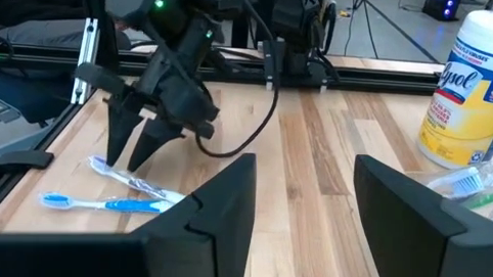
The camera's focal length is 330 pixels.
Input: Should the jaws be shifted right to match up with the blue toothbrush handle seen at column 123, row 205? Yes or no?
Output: No
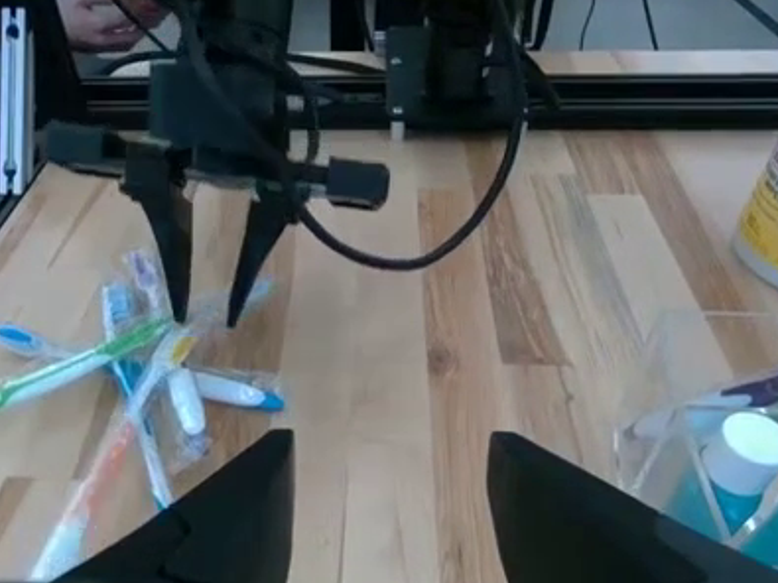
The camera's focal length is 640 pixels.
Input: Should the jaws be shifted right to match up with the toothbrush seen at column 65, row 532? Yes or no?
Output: No
